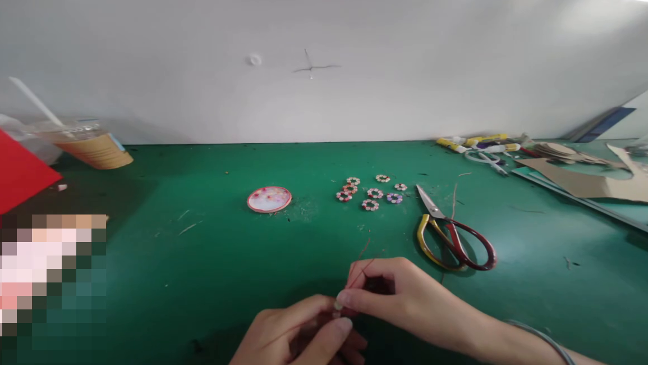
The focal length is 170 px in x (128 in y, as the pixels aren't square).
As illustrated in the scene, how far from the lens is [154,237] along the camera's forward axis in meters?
0.263

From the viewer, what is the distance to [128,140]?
44.5 centimetres

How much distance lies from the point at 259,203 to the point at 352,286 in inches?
8.57

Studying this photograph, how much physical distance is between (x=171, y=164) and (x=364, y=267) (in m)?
0.494

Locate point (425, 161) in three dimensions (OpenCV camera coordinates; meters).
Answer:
(0.279, -0.076, 0.464)

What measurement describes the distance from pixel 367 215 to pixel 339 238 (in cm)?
7.4

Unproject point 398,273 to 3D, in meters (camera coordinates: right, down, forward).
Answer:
(0.067, 0.107, 0.159)

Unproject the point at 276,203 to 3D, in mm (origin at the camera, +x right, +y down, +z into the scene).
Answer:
(-85, 49, 314)

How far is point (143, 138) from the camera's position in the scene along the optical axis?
45.3 centimetres

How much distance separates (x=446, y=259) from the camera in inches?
9.44

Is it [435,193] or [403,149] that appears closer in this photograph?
[435,193]

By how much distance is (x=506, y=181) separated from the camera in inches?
15.88

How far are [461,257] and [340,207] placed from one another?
0.621 ft

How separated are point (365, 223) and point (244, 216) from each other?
200mm

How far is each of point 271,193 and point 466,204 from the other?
37.9 centimetres

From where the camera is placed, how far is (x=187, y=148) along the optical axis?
47.7 centimetres

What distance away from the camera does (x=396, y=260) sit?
0.562ft

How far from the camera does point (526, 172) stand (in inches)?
16.89

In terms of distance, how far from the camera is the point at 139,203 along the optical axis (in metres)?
0.315
